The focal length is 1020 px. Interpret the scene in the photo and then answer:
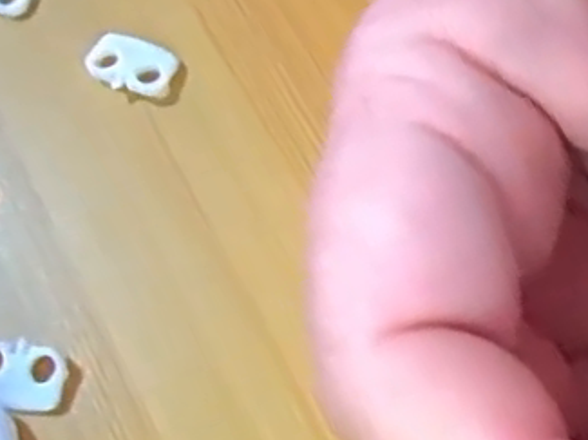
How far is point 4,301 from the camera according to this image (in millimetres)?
205

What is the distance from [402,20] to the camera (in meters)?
0.110

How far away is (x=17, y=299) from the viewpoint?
0.674 ft

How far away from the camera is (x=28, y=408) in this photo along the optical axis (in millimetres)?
194

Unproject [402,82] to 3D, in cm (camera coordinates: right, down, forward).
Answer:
(1.1, -1.4, 10.7)

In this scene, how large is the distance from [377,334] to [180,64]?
138mm

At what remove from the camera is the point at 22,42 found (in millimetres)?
231

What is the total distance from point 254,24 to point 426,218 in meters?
0.137

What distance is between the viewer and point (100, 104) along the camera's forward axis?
0.730ft

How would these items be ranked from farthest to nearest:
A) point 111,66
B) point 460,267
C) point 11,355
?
1. point 111,66
2. point 11,355
3. point 460,267

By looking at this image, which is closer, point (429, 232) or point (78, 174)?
point (429, 232)

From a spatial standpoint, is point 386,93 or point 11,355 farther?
point 11,355

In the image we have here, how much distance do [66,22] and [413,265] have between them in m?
0.157

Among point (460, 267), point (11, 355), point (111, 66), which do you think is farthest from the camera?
point (111, 66)

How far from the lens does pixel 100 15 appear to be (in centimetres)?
23.1

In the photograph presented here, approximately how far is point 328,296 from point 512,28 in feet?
0.116

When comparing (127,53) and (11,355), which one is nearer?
(11,355)

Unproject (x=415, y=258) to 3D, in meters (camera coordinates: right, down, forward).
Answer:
(0.011, 0.004, 0.096)

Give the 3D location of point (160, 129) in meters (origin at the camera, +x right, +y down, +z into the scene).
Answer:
(-0.028, -0.019, 0.218)

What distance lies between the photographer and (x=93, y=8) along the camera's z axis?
0.232 meters

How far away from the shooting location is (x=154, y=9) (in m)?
0.230

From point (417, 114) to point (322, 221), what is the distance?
0.015 m
